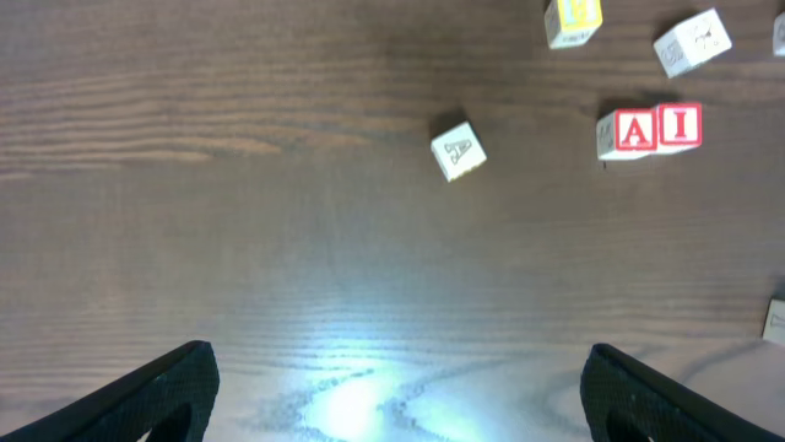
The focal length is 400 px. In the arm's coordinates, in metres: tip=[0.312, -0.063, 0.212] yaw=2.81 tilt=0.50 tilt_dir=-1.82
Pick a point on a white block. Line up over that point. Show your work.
White block: at (584, 19)
Spot straight below the gripper: (406, 276)
Gap right in the image ≈ 0.127 m
Gap up in the image ≈ 0.188 m
Image right, in the arm's axes = (cos(yaw), sin(yaw)) = (cos(2.81), sin(2.81)) = (-0.946, 0.326)
Image up, in the arm's axes = (-sin(yaw), cos(yaw)) = (-0.326, -0.946)
Move = gap right × image right + gap up × image up = 0.127 × (-0.946, 0.326) + 0.188 × (-0.326, -0.946) = (-0.181, -0.136) m
New position = tip + move = (0.312, -0.063) + (-0.181, -0.136) = (0.131, -0.199) m
Distance to move = √((-0.181)² + (-0.136)²) = 0.226 m
Lined up before the move (within 0.02 m)? 0.226 ≥ 0.02, so no
